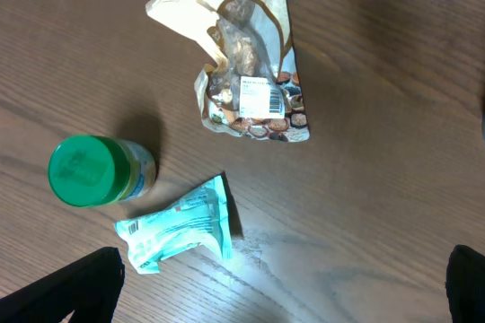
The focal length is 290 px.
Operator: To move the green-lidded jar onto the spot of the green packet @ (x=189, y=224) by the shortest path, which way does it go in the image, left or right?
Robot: right
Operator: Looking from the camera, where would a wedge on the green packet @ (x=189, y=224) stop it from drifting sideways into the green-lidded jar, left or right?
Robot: left
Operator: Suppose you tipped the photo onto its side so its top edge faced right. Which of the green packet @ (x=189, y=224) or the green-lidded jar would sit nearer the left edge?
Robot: the green packet
